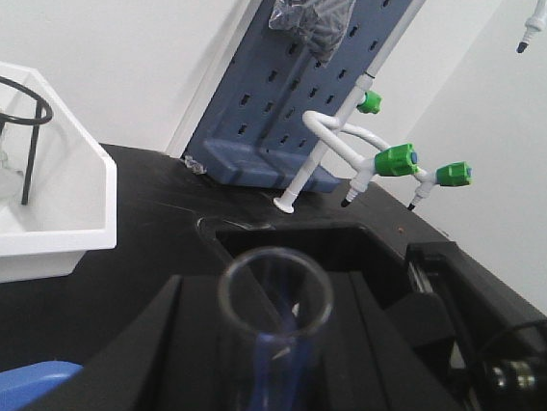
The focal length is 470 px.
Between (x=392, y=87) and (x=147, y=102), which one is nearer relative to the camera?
(x=147, y=102)

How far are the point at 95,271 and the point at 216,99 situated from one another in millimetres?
404

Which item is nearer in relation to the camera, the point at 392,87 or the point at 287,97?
the point at 287,97

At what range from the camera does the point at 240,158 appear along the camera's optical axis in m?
0.84

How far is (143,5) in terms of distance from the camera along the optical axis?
614 mm

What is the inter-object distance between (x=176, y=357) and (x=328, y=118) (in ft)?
2.38

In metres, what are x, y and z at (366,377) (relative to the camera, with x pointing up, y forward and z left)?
(-0.028, 0.080, -0.015)

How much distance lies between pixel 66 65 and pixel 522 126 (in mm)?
1133

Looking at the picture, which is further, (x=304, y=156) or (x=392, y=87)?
(x=392, y=87)

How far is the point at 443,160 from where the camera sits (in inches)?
54.44

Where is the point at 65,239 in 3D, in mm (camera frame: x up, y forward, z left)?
(-28, 386, 170)

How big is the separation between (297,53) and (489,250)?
828 mm

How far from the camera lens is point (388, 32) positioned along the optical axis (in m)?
0.97

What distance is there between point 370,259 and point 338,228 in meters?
0.12

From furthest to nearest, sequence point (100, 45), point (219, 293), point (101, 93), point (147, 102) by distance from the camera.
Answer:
point (147, 102) > point (101, 93) > point (100, 45) > point (219, 293)

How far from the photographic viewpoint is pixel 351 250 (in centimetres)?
103.0

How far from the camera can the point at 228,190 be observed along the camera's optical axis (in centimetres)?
81.4

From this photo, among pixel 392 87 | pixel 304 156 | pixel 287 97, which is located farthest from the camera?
pixel 392 87

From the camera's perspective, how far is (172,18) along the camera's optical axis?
0.66 metres

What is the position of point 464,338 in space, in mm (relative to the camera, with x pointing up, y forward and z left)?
(-71, 261, -103)

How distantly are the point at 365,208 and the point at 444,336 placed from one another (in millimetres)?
941

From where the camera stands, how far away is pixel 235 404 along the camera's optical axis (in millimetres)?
83

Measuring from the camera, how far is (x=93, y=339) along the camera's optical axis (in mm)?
400
